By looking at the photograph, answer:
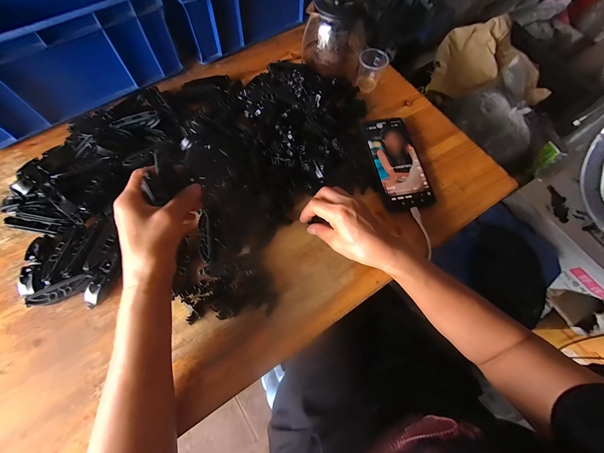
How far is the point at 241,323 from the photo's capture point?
1.021 ft

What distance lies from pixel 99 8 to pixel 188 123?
176mm

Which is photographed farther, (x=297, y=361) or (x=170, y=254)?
(x=297, y=361)

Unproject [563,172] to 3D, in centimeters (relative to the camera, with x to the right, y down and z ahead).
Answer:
(69.7, -14.4, 68.1)

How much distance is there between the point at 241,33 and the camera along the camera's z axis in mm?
485

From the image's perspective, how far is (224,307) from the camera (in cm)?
31.5

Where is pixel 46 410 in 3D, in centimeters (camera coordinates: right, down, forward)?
(-27.3, 19.6, 27.0)

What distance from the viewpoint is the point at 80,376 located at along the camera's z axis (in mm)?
282

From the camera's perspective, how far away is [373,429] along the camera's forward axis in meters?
0.33

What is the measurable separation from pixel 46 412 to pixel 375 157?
512mm

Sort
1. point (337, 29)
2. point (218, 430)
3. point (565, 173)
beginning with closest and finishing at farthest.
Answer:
point (337, 29) < point (565, 173) < point (218, 430)

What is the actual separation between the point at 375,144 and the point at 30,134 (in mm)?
545

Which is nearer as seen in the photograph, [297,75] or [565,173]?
[297,75]

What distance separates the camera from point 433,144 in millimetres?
441

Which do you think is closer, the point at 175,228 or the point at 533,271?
the point at 175,228

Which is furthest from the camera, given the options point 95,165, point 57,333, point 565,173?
point 565,173

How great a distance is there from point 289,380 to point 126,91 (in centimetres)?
55.6

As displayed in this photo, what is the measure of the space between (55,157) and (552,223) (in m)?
1.04

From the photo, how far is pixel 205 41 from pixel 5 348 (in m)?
0.53

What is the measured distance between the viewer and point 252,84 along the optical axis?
450mm

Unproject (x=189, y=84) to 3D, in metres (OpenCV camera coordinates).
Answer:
(-0.198, -0.250, 0.446)

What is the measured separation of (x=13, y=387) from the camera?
279 millimetres

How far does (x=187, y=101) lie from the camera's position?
1.407ft
